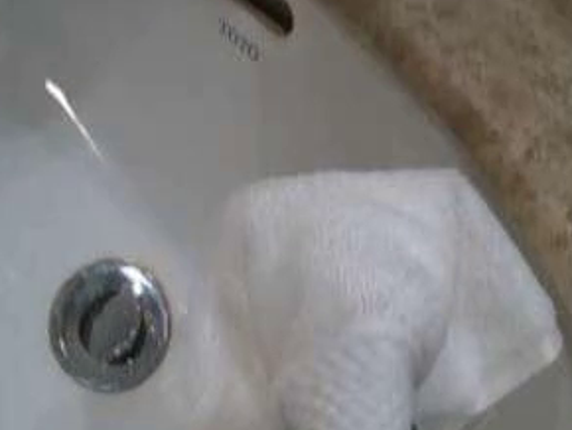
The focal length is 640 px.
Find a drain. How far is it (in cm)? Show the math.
Pixel: (109, 322)
Edges: (50, 326), (170, 326)
Apparent size = 170 − 50 = 120 px
True size ≈ 6.1 cm
Depth = focal length × true size / apparent size = 640 × 6.1 / 120 = 32.5 cm
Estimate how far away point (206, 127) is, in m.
0.347
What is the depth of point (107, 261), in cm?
35.4
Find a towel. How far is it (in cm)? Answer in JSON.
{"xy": [371, 281], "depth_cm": 18.6}
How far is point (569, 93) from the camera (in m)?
0.273
